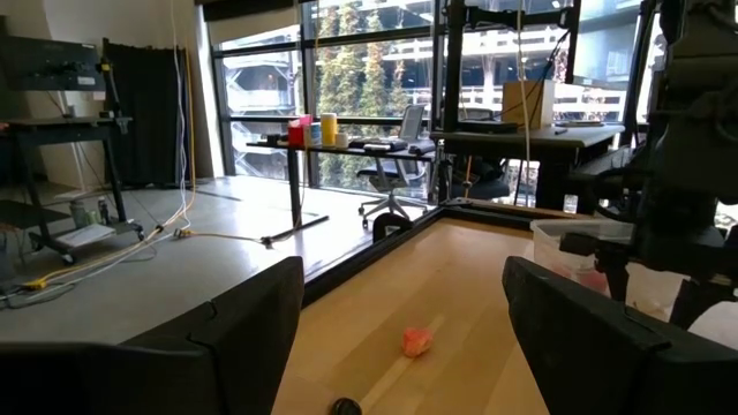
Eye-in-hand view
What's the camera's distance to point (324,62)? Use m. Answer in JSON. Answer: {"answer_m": 3.639}
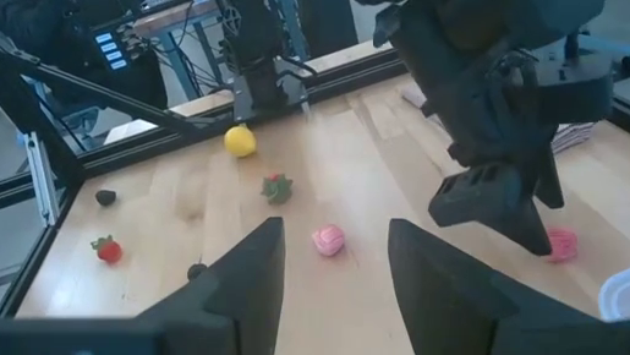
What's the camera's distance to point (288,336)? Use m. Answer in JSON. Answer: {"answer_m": 0.340}
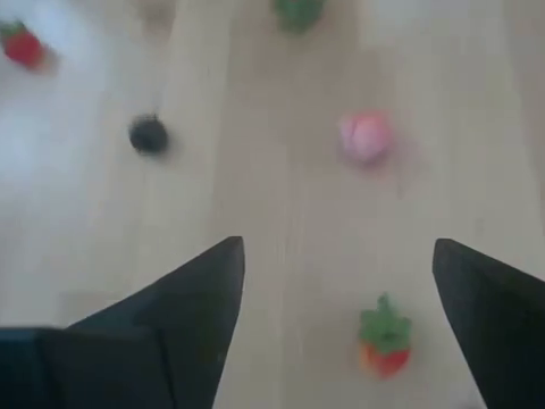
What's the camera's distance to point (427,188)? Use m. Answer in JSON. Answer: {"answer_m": 0.205}
